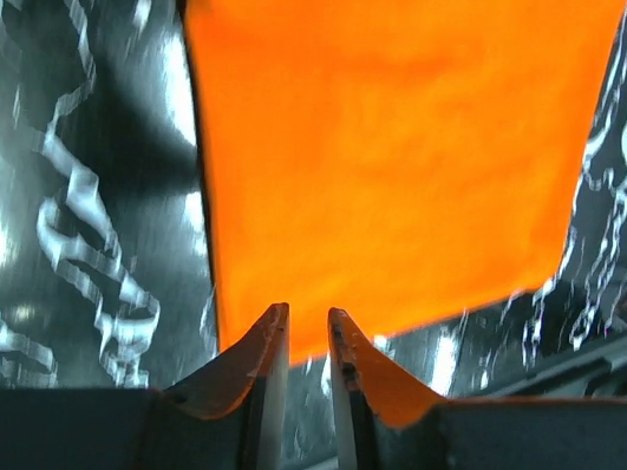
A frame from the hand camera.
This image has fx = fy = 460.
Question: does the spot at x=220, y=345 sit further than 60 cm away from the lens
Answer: No

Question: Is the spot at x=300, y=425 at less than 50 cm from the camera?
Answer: Yes

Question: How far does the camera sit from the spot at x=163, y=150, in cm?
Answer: Its depth is about 17.9 cm.

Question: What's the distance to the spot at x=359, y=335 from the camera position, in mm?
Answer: Somewhere near 112 mm.

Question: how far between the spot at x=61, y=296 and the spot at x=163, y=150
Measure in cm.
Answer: About 7.3 cm, straight-line.

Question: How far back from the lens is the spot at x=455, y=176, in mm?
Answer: The depth is 240 mm.

